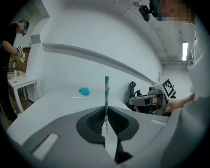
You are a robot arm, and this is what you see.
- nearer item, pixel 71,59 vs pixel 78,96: pixel 78,96
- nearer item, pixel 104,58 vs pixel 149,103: pixel 149,103
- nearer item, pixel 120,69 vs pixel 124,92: pixel 120,69
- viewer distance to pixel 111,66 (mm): 1133
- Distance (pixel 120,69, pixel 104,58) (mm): 516
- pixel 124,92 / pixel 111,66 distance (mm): 871
